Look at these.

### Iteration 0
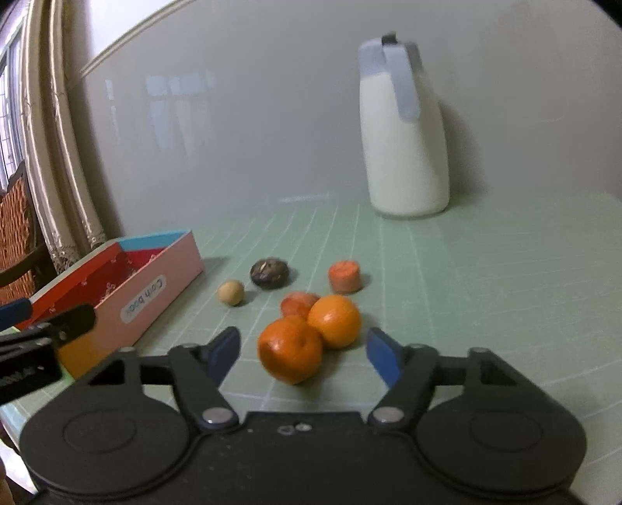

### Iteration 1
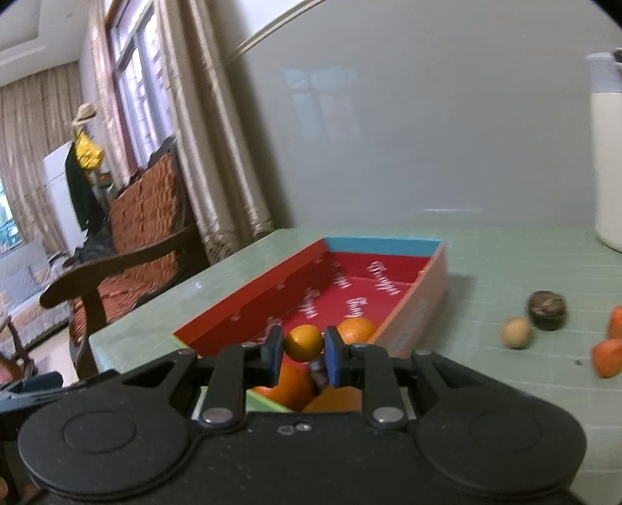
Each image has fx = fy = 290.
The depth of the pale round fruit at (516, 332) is 17.7 cm.
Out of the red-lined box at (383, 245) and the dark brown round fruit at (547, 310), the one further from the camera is the red-lined box.
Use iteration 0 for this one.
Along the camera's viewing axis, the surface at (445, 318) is 20.7 cm out.
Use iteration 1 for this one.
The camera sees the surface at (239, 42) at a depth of 65.4 cm.
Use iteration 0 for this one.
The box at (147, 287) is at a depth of 27.6 cm.
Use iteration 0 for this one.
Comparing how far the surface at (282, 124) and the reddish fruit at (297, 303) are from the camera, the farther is the surface at (282, 124).
